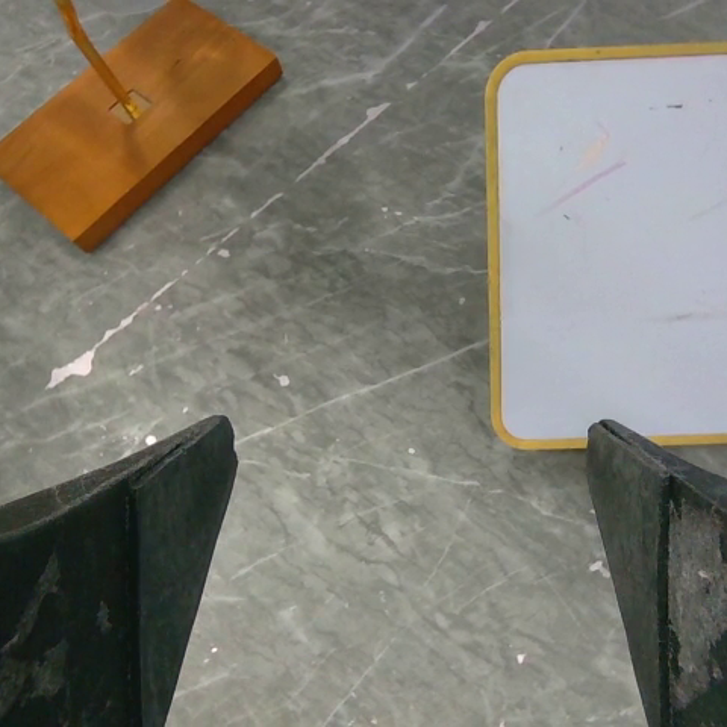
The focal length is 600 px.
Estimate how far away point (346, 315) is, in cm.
40.9
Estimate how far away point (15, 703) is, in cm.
7.2
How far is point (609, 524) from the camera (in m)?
0.132
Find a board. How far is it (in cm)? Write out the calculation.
Pixel: (698, 211)
Endpoints: (695, 45), (702, 443)
Span in pixels = √((702 − 695)² + (443 − 45)²) = 398 px
Physical span ≈ 21.0 cm
Distance = focal length × physical span / span in pixels = 600 × 21.0 / 398 = 31.7 cm
